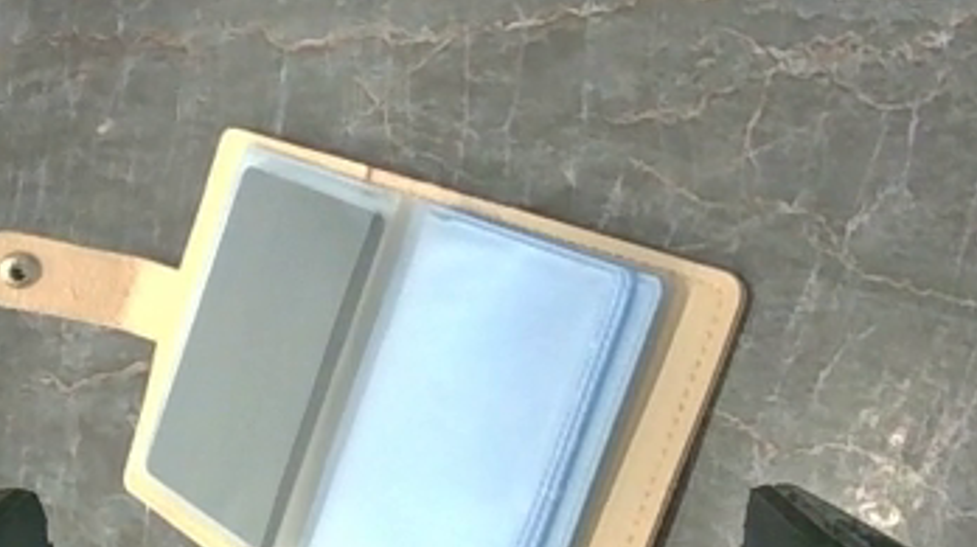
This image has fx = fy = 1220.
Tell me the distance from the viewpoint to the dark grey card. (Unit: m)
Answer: 0.298 m
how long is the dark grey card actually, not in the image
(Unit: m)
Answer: 0.087 m
